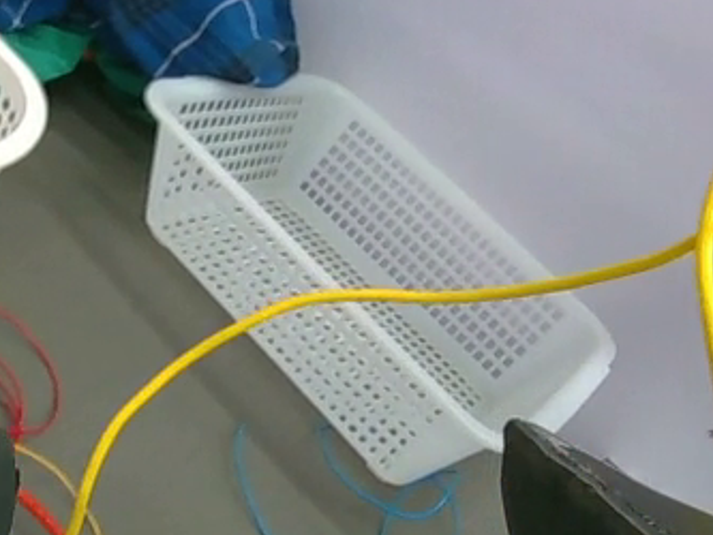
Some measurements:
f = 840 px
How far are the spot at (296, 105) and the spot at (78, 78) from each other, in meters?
0.198 m.
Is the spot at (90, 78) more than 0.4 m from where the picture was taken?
Yes.
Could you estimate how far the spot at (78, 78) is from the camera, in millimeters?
737 mm.
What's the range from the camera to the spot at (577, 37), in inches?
26.5 in.
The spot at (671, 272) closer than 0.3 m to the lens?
No.
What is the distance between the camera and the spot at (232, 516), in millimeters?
468 mm.
